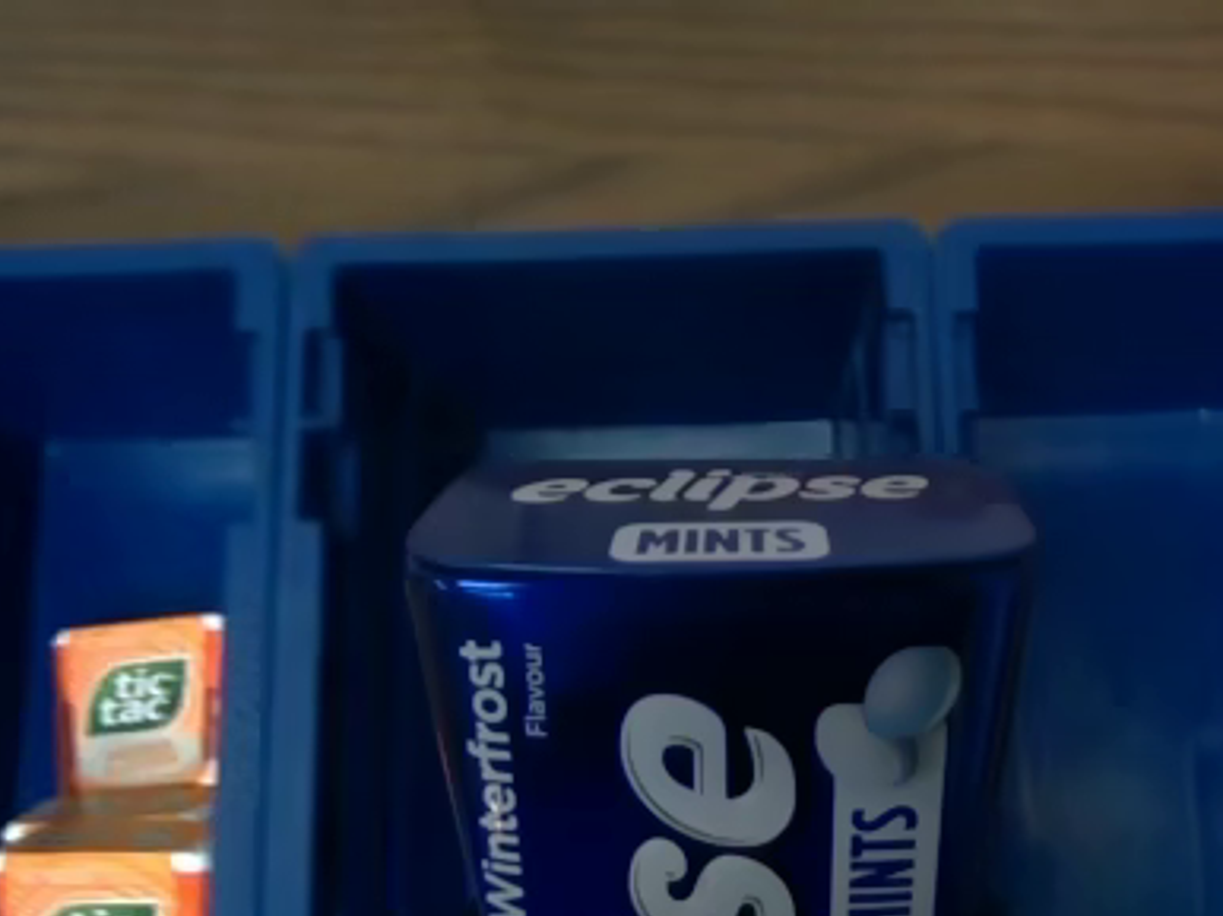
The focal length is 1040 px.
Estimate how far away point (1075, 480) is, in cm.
23.4
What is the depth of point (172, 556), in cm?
23.0
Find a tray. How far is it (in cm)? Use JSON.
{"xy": [942, 378], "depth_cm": 15.7}
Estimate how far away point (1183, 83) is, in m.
0.253
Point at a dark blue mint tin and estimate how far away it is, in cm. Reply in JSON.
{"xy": [720, 793], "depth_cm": 6.5}
